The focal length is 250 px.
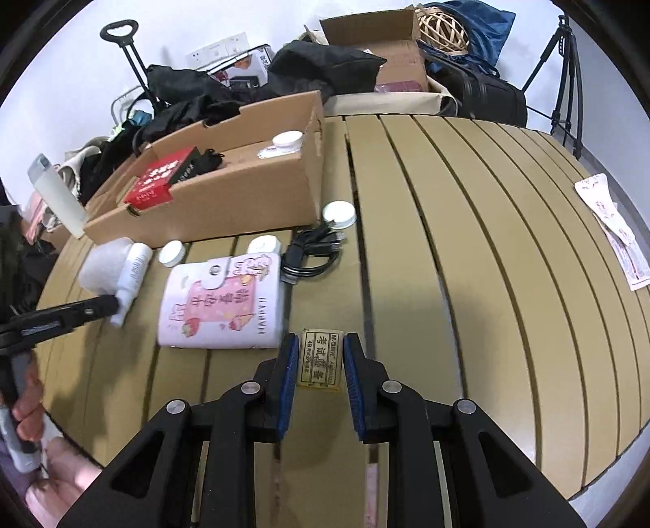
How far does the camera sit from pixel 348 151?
29.8cm

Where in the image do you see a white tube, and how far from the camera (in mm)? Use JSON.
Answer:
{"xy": [131, 276], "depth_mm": 207}

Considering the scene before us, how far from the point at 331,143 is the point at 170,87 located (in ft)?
2.16

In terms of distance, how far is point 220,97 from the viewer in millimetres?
580

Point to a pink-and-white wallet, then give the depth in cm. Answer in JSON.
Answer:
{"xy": [221, 300], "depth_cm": 17.4}

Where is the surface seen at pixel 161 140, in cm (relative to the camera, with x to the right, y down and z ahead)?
(-28.2, -23.9, 32.7)

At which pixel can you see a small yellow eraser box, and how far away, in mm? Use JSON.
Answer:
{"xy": [319, 359], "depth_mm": 116}

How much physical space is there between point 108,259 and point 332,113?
1.398ft

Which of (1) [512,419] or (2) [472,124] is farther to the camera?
(2) [472,124]

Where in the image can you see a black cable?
[312, 251]

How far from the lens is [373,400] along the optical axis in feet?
0.24

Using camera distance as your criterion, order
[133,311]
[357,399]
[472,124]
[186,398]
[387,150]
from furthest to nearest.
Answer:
1. [472,124]
2. [387,150]
3. [133,311]
4. [186,398]
5. [357,399]

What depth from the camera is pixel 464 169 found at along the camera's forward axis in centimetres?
23.8

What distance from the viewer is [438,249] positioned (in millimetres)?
186

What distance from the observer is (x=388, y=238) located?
0.20 m

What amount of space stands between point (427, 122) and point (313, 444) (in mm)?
431

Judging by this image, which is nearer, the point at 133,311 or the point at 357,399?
the point at 357,399

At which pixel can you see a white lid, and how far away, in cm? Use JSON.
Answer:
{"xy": [339, 213], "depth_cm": 21.5}

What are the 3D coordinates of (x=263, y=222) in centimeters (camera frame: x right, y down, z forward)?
(-5.2, -4.8, 21.9)

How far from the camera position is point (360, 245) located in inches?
8.12

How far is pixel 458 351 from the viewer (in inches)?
5.57

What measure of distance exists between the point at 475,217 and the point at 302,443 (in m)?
0.23

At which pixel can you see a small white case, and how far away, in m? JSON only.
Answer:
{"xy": [265, 245], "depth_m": 0.207}
